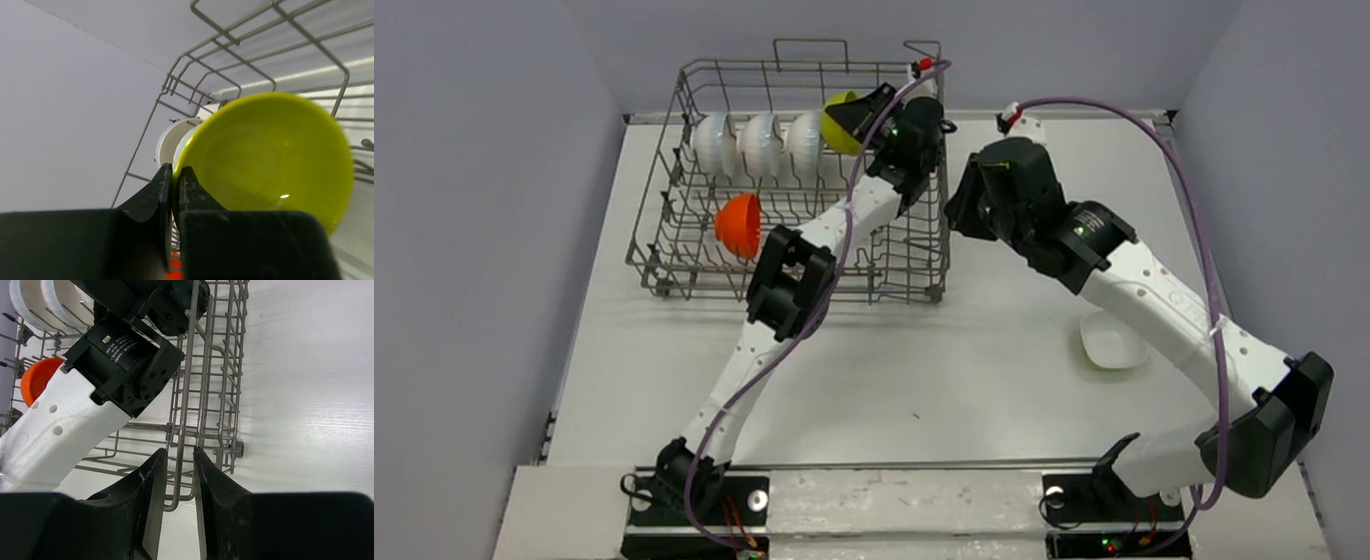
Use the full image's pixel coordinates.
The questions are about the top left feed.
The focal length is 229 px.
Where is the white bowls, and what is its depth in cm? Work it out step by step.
Pixel: (168, 137)
Edge pixels: (156, 162), (188, 118)
Size in the image = sqrt((188 - 156)**2 + (162 - 118)**2) = 54 px
Actual size ~ 8.5 cm
Distance from the camera = focal length * actual size / size in the image = 229 * 8.5 / 54 = 36.0 cm
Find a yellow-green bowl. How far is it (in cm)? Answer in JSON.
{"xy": [274, 157], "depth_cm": 16.3}
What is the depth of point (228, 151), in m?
0.159
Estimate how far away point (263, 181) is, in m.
0.166
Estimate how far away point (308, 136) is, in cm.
14.5
